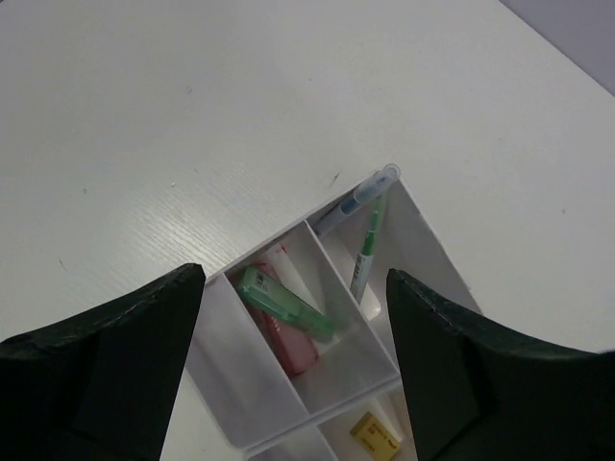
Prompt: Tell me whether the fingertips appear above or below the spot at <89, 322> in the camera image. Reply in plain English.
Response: The fingertips appear above the spot at <89, 322> in the camera image.

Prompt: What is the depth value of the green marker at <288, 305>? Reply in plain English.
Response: The green marker at <288, 305> sits about 0.259 meters away.

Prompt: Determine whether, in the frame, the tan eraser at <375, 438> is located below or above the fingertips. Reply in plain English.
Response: The tan eraser at <375, 438> appears below the fingertips in the frame.

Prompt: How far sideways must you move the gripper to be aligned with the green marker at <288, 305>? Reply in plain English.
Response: Just about 0.007 meters left.

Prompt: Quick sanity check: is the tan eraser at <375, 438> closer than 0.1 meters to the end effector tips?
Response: No.

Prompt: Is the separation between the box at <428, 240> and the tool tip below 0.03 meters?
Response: No.

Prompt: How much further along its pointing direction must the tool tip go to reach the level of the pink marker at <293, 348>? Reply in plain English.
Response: Approximately 0.029 meters.

